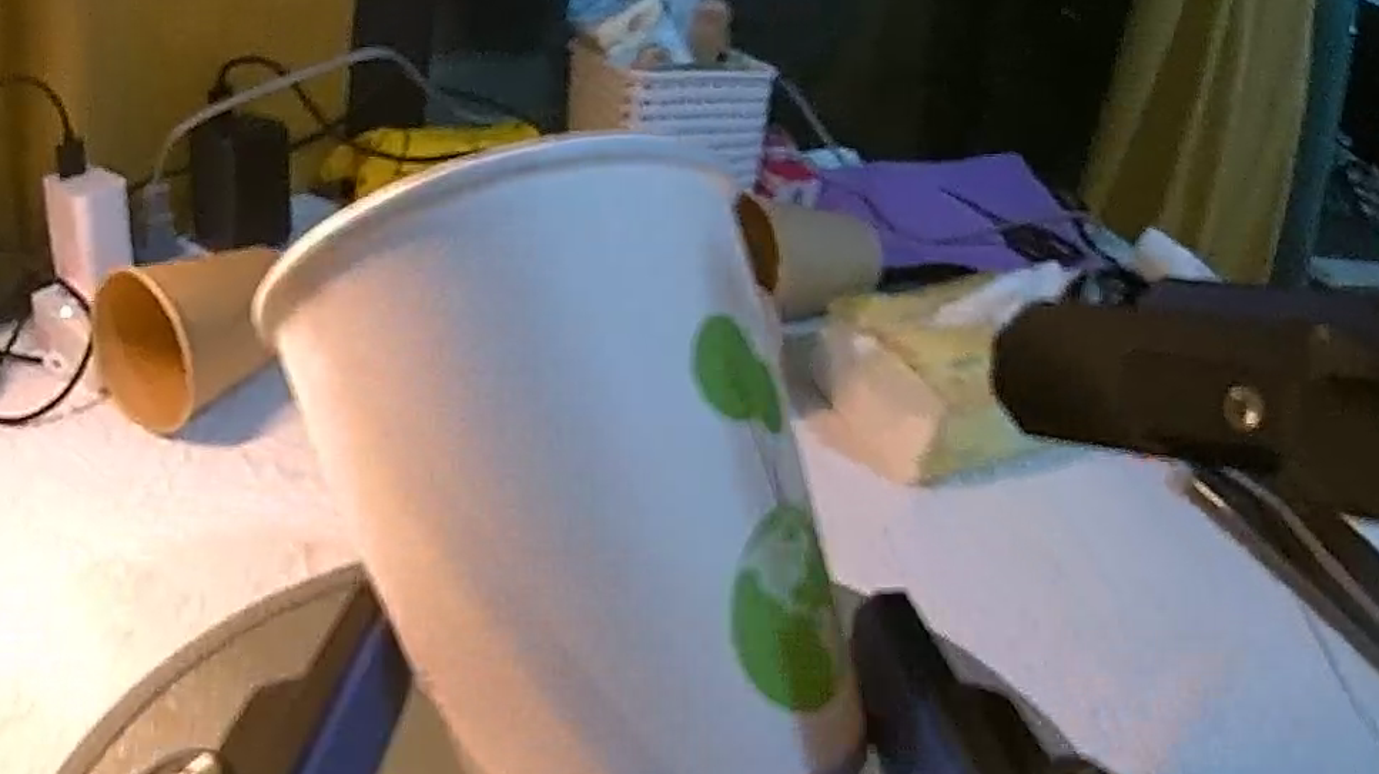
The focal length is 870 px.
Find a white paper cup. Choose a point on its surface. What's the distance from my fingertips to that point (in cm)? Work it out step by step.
Where the fingertips would meet: pixel (624, 613), depth ≈ 13.1 cm
White paper cup: pixel (531, 351), depth ≈ 9.0 cm
Ahead = object depth - fingertip depth = 9.0 - 13.1 = -4.1 cm
Right of the fingertips ≈ -1.0 cm
Down from the fingertips ≈ -3.8 cm
Straight-line distance = √(ahead² + right² + down²) = √((-4.1)² + (-1.0)² + (-3.8)²) = 5.7 cm
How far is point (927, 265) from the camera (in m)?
0.48
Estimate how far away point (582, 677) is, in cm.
9.0
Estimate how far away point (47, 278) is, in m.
0.36
